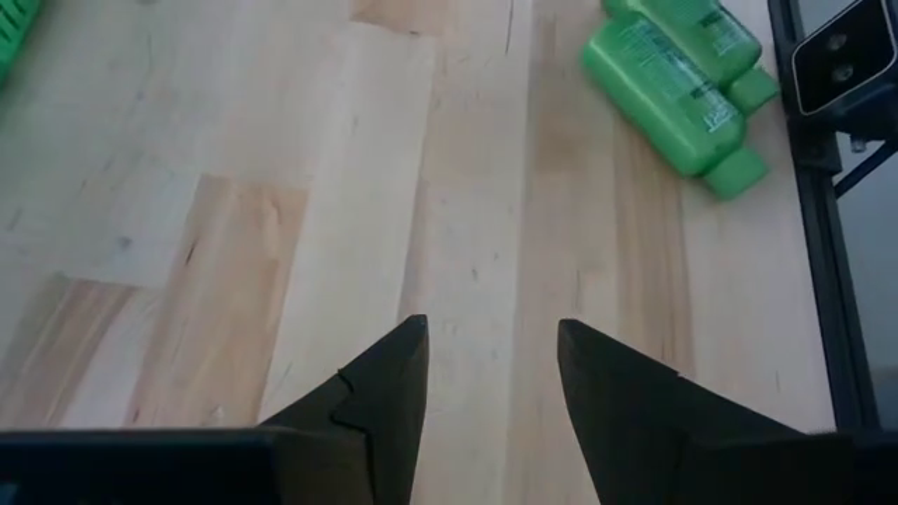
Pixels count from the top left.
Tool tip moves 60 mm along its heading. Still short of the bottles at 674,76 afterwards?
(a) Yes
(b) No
a
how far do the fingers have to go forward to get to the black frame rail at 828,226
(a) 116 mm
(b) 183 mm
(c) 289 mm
a
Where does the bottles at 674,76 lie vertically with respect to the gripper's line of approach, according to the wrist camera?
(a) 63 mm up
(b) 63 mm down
a
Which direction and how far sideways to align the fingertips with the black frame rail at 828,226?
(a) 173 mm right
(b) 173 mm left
a
